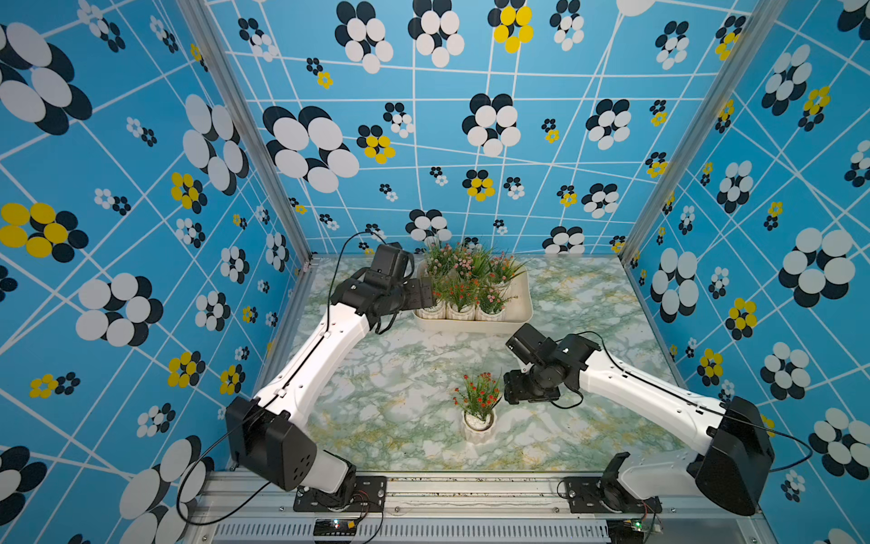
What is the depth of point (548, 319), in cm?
106.1
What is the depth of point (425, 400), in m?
0.895
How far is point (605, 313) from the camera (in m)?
1.067
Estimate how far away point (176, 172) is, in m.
0.674
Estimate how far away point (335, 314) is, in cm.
51.2
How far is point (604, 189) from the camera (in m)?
1.058
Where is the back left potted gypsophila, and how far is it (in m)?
(442, 261), 1.028 m
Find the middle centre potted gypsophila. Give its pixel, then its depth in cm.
(491, 297), 93.2 cm
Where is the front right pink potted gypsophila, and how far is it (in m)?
(474, 264), 0.998 m
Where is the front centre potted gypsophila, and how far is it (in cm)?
(478, 399), 73.8 cm
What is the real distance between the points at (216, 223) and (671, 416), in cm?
98.3
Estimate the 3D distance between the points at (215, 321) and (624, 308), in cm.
116.8
